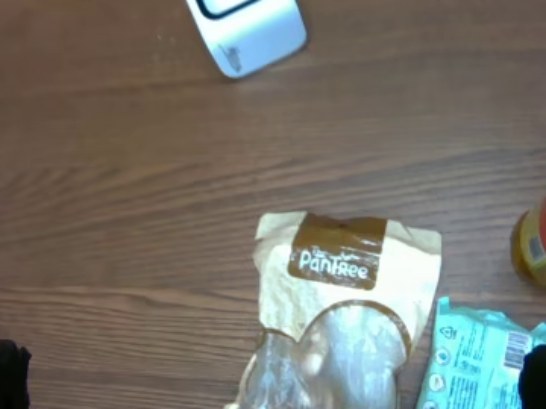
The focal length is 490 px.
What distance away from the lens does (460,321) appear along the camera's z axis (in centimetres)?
35.7

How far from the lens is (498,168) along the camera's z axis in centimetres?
39.8

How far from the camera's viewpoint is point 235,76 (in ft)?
1.56

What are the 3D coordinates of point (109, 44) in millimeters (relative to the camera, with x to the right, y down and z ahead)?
(-178, -175, 537)

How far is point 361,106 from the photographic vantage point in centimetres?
44.3

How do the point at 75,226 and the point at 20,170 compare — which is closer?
the point at 75,226

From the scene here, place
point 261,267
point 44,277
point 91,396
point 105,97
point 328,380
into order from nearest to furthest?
point 328,380 → point 261,267 → point 91,396 → point 44,277 → point 105,97

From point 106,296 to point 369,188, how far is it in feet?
0.84

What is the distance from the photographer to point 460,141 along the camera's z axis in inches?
16.22

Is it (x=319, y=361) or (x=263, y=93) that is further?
(x=263, y=93)

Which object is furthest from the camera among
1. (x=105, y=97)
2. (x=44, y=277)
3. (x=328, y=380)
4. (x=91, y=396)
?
(x=105, y=97)

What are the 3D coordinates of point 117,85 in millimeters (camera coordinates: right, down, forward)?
(-164, -126, 519)

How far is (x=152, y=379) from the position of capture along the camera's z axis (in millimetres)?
423

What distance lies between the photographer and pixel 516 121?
0.40 metres

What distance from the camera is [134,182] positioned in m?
0.48

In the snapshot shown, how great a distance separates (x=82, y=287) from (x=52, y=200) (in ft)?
0.32

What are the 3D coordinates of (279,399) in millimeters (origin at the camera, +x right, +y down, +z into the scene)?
(5, 136, 348)

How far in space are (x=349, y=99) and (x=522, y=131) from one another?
0.15 metres

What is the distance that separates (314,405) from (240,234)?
0.16 m

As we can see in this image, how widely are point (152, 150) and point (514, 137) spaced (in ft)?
1.08

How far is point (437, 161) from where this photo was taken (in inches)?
16.22

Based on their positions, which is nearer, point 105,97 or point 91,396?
point 91,396

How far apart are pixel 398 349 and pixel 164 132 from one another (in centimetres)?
29.5
